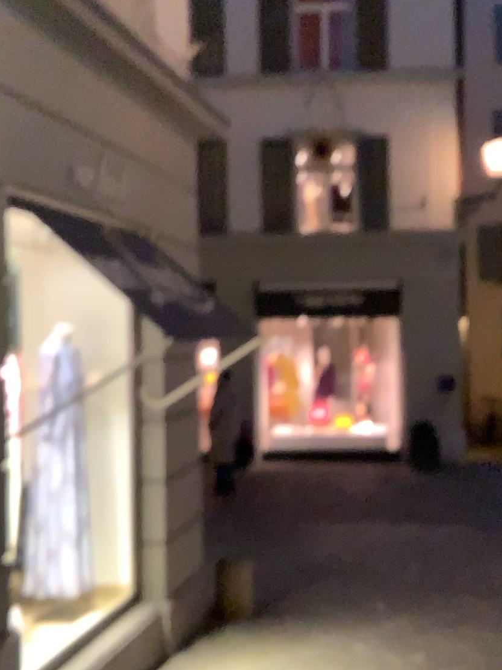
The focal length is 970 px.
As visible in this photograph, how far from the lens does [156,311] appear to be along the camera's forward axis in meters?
4.80

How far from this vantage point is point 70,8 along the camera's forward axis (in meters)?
4.79

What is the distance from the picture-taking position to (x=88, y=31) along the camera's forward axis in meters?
5.03

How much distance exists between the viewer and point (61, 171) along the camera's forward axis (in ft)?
16.2
